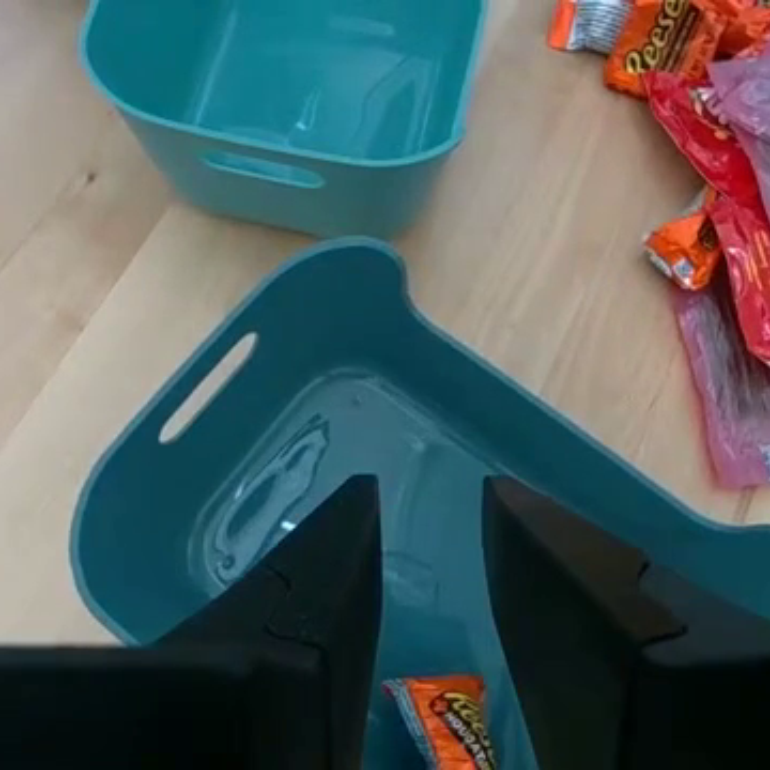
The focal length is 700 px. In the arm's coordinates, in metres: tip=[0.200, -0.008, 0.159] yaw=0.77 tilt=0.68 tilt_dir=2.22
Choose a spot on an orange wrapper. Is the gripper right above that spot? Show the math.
Orange wrapper: pixel (670, 35)
Going straight down, the gripper lands at: (357, 579)
Gap right in the image ≈ 0.148 m
Gap up in the image ≈ 0.249 m
Image right, in the arm's axes = (cos(yaw), sin(yaw)) = (cos(0.77), sin(0.77)) = (0.718, 0.696)
Image up, in the arm's axes = (-sin(yaw), cos(yaw)) = (-0.696, 0.718)
Move = gap right × image right + gap up × image up = 0.148 × (0.718, 0.696) + 0.249 × (-0.696, 0.718) = (-0.067, 0.282) m
Goal = tip + move = (0.200, -0.008) + (-0.067, 0.282) = (0.133, 0.274) m
Distance to move = √((-0.067)² + 0.282²) = 0.290 m
Lined up (within 0.02 m)? 0.290 ≥ 0.02, so no
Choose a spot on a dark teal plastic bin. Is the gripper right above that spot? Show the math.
Dark teal plastic bin: pixel (289, 99)
Going straight down, the gripper lands at: (357, 579)
Gap right in the image ≈ -0.033 m
Gap up in the image ≈ 0.223 m
Image right, in the arm's axes = (cos(yaw), sin(yaw)) = (cos(0.77), sin(0.77)) = (0.718, 0.696)
Image up, in the arm's axes = (-sin(yaw), cos(yaw)) = (-0.696, 0.718)
Move = gap right × image right + gap up × image up = -0.033 × (0.718, 0.696) + 0.223 × (-0.696, 0.718) = (-0.179, 0.137) m
Goal = tip + move = (0.200, -0.008) + (-0.179, 0.137) = (0.021, 0.129) m
Distance to move = √((-0.179)² + 0.137²) = 0.225 m
Lined up (within 0.02 m)? 0.225 ≥ 0.02, so no
